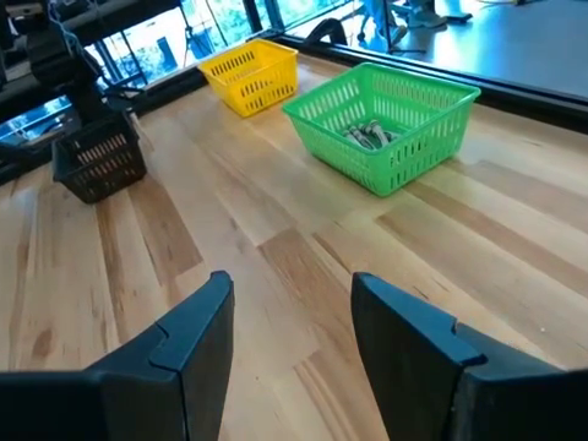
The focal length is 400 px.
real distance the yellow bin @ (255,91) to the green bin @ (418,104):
23.4 cm.
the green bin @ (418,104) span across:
13.0 cm.
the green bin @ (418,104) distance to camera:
37.8 cm.
